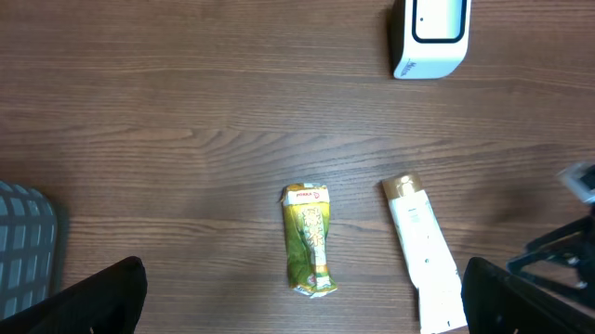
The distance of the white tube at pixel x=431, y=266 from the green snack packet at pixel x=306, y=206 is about 177 mm.
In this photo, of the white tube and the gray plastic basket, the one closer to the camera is the gray plastic basket.
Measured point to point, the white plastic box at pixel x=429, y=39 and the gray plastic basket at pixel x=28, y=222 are 513 mm apart.
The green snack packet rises 56 mm from the table.
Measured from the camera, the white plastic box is 391 mm away.
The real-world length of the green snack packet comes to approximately 137 mm.
